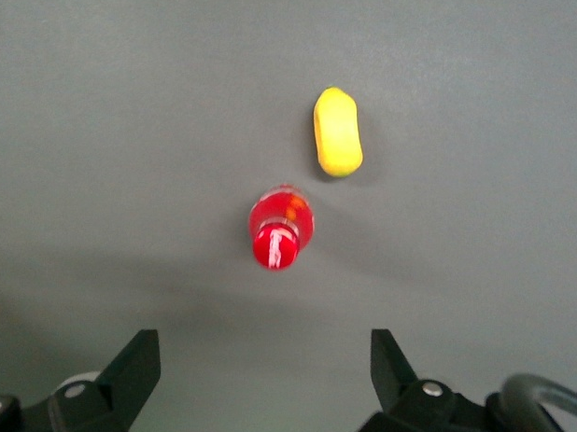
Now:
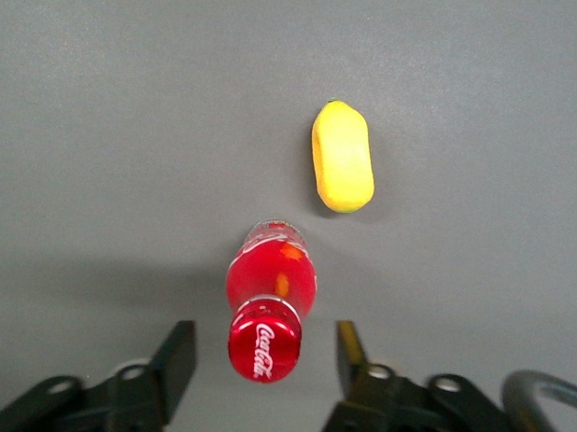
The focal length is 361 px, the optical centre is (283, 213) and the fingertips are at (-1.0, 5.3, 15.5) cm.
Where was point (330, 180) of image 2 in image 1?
[327, 150]
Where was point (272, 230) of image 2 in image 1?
[281, 187]
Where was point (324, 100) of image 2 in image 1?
[323, 86]
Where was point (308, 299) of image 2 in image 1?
[309, 233]
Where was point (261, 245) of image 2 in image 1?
[274, 195]
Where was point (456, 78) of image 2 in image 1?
[432, 67]
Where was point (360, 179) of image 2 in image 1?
[351, 149]
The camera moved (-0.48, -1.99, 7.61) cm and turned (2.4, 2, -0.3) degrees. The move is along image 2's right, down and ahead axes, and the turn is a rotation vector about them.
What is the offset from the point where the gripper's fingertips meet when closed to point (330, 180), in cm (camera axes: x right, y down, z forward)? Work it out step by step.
Same point in image 1: (327, 150)
Lens distortion: small
Corrected for the turn = (327, 150) rotated by (-2.4, -2, 0.3) degrees = (314, 166)
Shift in x = 314 − 330 = -16 px
Pixels from centre = 314 − 283 = 31 px
Depth = (focal length × move right − pixels from centre × move ahead) ÷ shift = (361 × (-0.48) − 31 × 7.61) ÷ (-16) = (-173.28 − 235.91) ÷ (-16) = -409.19 ÷ (-16) = 25.6 cm
Right of the camera = (x − centre x) × depth ÷ focal length = (330 − 283) × 25.6 ÷ 361 = 3.3 cm
Down from the camera = (y − centre y) × depth ÷ focal length = (180 − 213) × 25.6 ÷ 361 = -2.3 cm
From the fingertips = (right, down, depth) − fingertips = (3.3, -2.3, 25.6) − (-1.0, 5.3, 15.5) = (4.3, -7.6, 10.1) cm
Between the fingers? no
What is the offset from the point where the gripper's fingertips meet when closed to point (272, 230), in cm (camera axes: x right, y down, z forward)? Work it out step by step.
Same point in image 1: (281, 187)
Lens distortion: small
Corrected for the turn = (281, 187) rotated by (-2.4, -2, 0.3) degrees = (269, 202)
Shift in y = 202 − 230 = -28 px
Pixels from centre = 202 − 213 = -11 px
Depth = (focal length × move down − pixels from centre × move ahead) ÷ shift = (361 × (-1.99) − (-11) × 7.61) ÷ (-28) = (-718.39 − (-83.71)) ÷ (-28) = -634.68 ÷ (-28) = 22.7 cm
Right of the camera = (x − centre x) × depth ÷ focal length = (272 − 283) × 22.7 ÷ 361 = -0.7 cm
Down from the camera = (y − centre y) × depth ÷ focal length = (230 − 213) × 22.7 ÷ 361 = 1.1 cm
From the fingertips = (right, down, depth) − fingertips = (-0.7, 1.1, 22.7) − (-1.0, 5.3, 15.5) = (0.3, -4.2, 7.2) cm
Between the fingers? no
